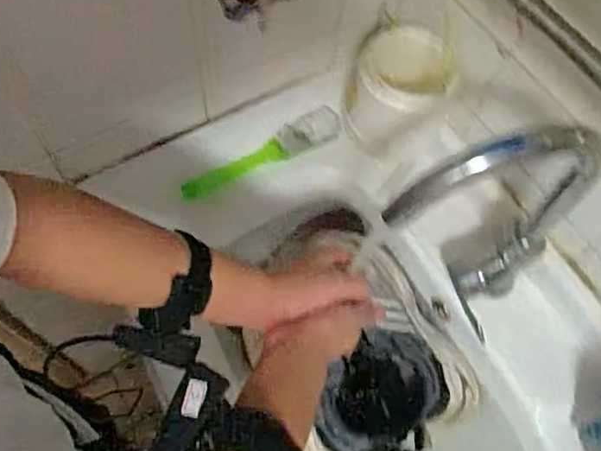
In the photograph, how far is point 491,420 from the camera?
0.748 m

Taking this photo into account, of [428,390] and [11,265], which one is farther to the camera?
[428,390]

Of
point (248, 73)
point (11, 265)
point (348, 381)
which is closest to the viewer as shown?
point (11, 265)

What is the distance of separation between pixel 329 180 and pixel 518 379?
13.05 inches

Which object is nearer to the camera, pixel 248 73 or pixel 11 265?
pixel 11 265

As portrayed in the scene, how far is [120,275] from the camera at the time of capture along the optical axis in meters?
0.461

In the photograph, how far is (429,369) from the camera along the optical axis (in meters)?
0.742

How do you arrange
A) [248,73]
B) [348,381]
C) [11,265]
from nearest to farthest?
[11,265]
[348,381]
[248,73]

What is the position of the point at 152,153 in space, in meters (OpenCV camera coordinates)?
(-0.192, -0.094, 0.762)

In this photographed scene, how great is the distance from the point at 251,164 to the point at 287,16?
0.666ft

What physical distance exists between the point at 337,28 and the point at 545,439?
0.552 metres

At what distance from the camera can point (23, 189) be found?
16.52 inches

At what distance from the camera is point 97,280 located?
0.456m

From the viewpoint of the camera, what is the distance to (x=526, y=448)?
71.8 cm

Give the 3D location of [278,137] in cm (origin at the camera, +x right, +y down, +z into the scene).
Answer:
(-3.1, -12.0, 81.1)

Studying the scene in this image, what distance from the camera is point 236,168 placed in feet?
2.632

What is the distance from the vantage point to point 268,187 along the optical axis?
81.0cm

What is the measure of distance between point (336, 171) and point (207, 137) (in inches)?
7.13

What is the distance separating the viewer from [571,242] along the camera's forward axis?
68.7 centimetres

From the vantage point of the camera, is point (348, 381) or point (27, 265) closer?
point (27, 265)

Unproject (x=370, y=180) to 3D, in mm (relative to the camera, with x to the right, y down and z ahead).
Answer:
(94, -63, 818)

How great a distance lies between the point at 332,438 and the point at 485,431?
0.190 m

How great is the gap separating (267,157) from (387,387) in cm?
32.3
